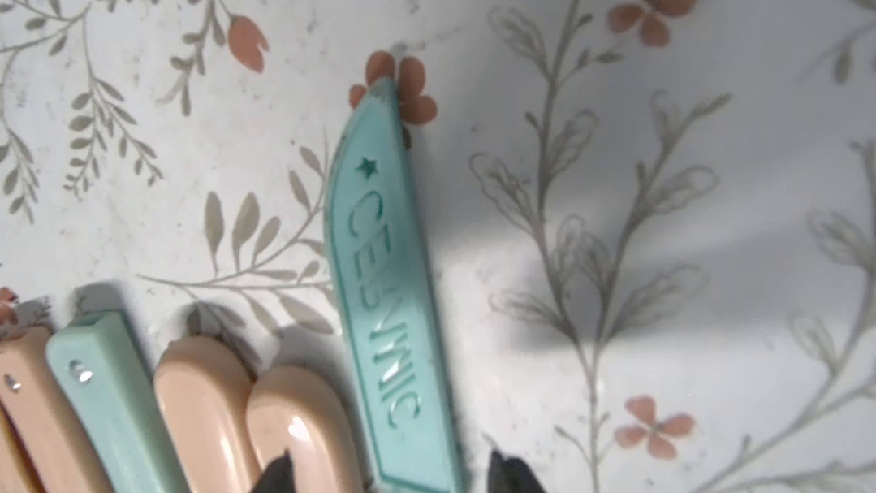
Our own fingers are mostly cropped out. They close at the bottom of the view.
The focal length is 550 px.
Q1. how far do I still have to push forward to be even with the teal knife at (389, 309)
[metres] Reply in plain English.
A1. 0.03 m from the fingertips.

